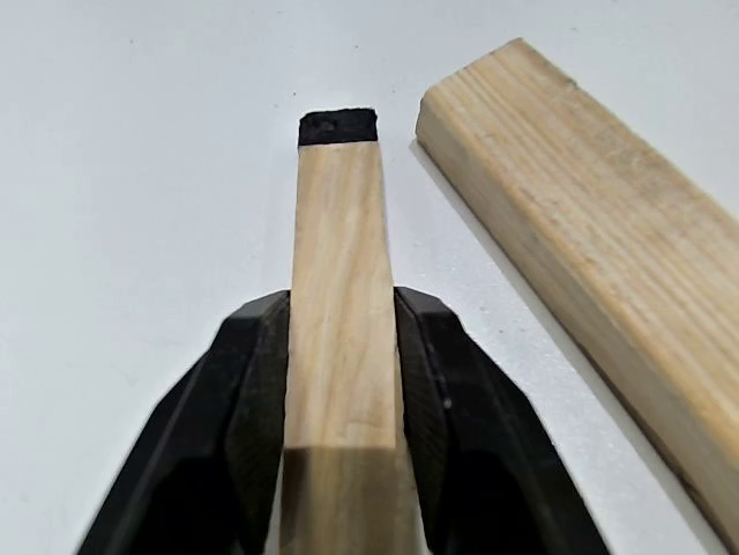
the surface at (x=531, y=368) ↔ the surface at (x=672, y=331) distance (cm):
3.1
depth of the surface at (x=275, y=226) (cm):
12.1
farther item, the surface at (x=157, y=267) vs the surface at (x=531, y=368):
surface at (x=157, y=267)
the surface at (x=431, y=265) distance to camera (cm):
11.1
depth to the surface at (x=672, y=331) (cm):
7.6
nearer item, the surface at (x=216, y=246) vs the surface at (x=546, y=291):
surface at (x=546, y=291)
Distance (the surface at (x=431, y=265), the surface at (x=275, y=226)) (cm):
5.5
